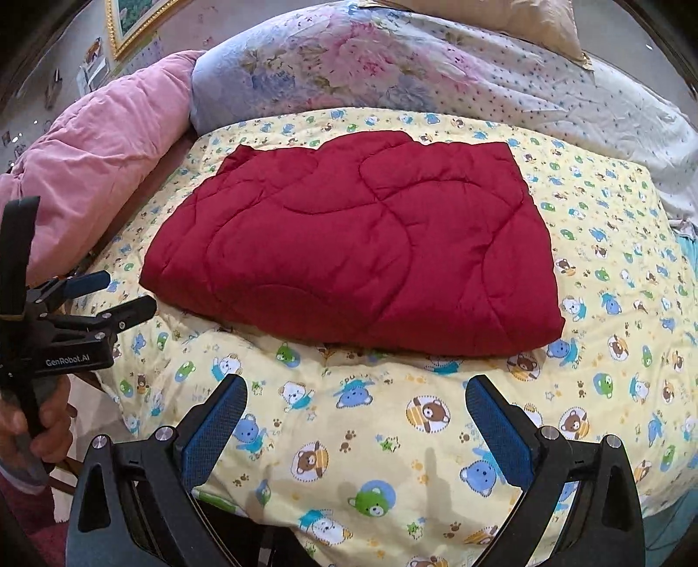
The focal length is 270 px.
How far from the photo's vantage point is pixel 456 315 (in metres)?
0.19

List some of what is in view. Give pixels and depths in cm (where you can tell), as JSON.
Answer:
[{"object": "sheet", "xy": [393, 436], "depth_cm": 15.8}, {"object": "quilt", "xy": [362, 253], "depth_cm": 21.5}, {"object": "pink duvet", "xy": [109, 148]}, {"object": "floral cover", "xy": [371, 61]}]

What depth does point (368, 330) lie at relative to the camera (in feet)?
0.71

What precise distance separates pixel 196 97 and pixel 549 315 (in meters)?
0.98

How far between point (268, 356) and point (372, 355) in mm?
107

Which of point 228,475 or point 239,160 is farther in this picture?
point 239,160

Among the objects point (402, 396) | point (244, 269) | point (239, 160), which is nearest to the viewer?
point (402, 396)

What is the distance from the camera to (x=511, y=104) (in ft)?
1.38

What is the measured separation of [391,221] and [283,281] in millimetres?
106

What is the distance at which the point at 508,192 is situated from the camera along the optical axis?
0.24m

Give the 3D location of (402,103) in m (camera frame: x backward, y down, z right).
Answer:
(-0.518, -0.461, 0.117)

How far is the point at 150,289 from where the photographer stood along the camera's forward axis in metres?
0.29

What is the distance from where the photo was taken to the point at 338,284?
211mm

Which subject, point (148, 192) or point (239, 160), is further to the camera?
point (148, 192)

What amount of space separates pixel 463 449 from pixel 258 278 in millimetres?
212

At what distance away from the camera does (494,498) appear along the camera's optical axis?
0.381 feet

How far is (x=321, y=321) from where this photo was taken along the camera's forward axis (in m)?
0.23

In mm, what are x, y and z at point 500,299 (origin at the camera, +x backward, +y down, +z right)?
(-185, 3, 113)
